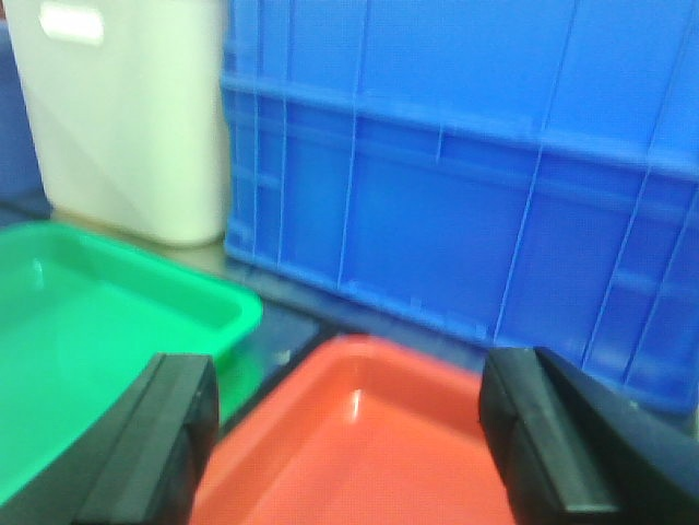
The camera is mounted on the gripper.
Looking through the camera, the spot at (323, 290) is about 0.49 m away.
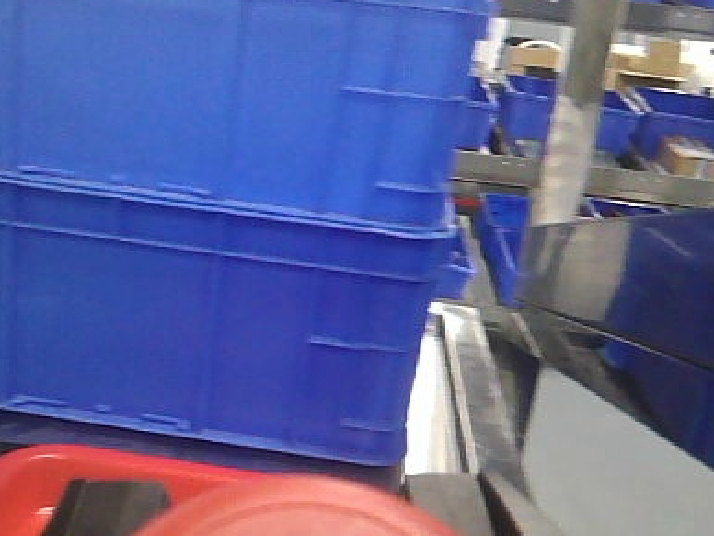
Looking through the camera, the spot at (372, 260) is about 0.57 m away.
